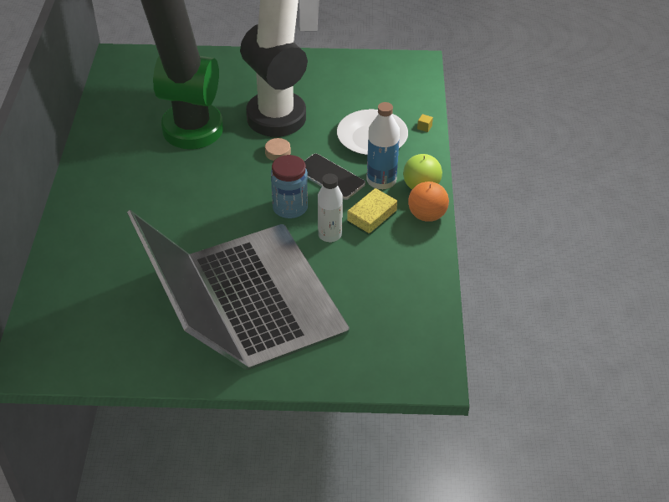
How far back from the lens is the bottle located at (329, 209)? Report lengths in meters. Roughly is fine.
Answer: approximately 2.0 m
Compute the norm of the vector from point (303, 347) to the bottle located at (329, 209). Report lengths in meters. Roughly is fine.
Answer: approximately 0.3 m
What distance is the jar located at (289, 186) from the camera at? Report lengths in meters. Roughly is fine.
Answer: approximately 2.0 m
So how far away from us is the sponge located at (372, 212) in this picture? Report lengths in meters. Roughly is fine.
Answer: approximately 2.0 m
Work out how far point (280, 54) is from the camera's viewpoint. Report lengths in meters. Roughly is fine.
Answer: approximately 2.1 m
